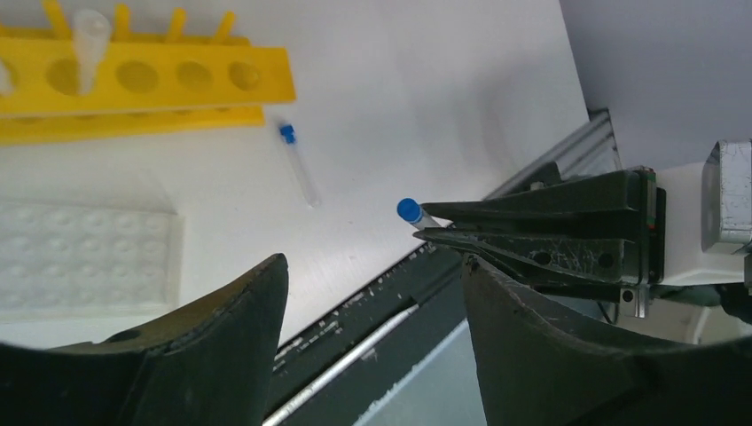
Input: Express the blue-capped vial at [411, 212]'s location in a fingertip-centered frame whose axes match the camera (x right, y down, z forward). Units: cm.
Output: (2.1, -1.9, 7.2)
